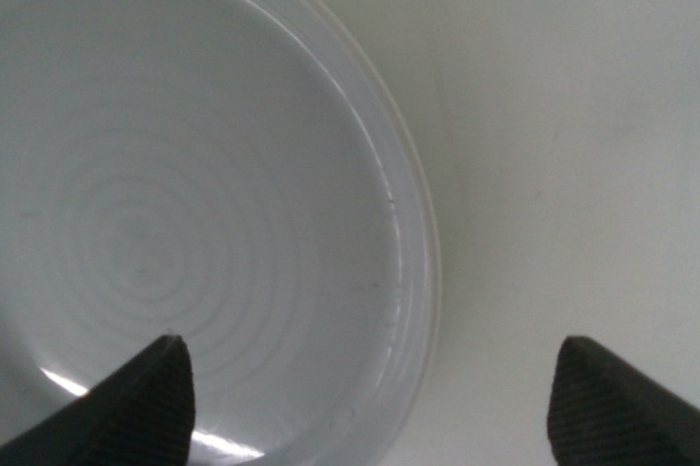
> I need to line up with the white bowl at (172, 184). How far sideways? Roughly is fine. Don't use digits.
Six centimetres to the left
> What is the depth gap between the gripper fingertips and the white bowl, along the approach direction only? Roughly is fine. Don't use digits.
Nine centimetres
